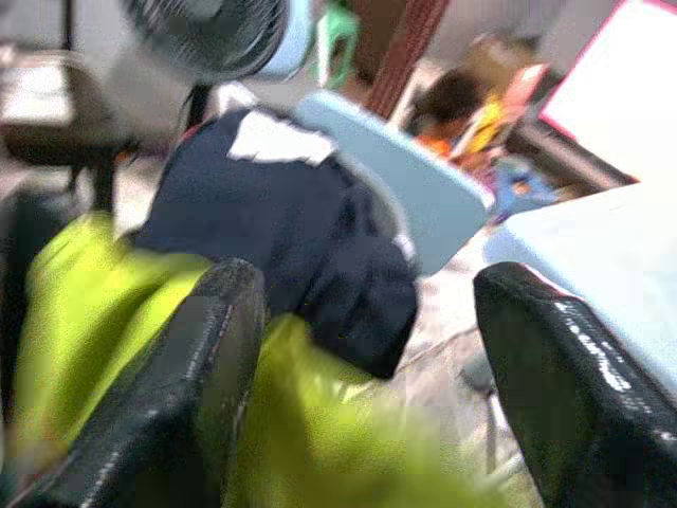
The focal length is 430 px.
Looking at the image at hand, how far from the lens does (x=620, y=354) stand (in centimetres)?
6.4

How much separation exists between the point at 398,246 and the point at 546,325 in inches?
18.91

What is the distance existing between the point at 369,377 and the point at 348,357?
0.156 feet

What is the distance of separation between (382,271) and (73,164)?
26.11 inches

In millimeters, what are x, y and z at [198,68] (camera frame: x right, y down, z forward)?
(-233, -304, 714)

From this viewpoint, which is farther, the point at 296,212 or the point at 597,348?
the point at 296,212

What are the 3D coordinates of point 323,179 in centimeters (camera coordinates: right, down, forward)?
(-1.7, -8.2, 49.9)

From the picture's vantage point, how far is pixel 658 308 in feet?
1.200

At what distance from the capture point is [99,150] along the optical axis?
81.1 centimetres

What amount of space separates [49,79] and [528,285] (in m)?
1.069

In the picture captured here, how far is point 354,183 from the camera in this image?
600mm

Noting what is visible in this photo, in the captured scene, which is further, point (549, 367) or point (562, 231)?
point (562, 231)

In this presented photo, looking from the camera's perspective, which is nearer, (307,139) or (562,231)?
(562,231)

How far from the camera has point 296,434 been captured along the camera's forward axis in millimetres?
104

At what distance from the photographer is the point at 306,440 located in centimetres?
10.3

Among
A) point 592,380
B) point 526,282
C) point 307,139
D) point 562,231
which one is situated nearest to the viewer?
point 592,380

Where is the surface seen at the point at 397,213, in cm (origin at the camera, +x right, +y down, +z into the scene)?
(8.9, -5.4, 63.8)

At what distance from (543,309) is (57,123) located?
0.946 m

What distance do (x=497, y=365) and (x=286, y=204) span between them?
383 mm

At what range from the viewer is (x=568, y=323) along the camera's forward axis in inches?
2.73

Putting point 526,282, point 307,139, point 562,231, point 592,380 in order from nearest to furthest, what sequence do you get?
point 592,380, point 526,282, point 562,231, point 307,139

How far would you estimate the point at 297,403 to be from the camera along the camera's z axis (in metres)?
0.106

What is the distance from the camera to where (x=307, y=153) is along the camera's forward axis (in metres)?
0.517
